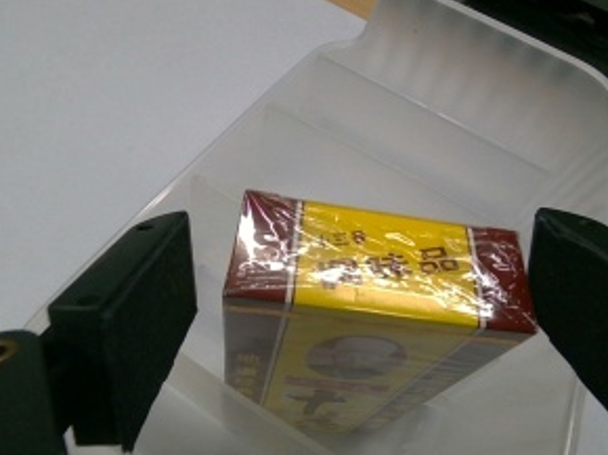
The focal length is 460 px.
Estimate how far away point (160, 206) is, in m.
0.170
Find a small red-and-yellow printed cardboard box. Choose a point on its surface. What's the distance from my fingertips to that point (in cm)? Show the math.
Where the fingertips would meet: pixel (358, 229), depth ≈ 11.2 cm
Small red-and-yellow printed cardboard box: pixel (376, 298), depth ≈ 8.5 cm
Forward = object depth - fingertip depth = 8.5 - 11.2 = -2.7 cm
Right of the fingertips ≈ 0.1 cm
Down from the fingertips ≈ 1.1 cm
Straight-line distance = √(forward² + right² + down²) = √((-2.7)² + 0.1² + 1.1²) = 2.9 cm
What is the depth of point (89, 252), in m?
0.212
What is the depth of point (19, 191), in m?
0.222
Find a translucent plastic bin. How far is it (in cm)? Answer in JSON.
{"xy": [439, 120], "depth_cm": 22.0}
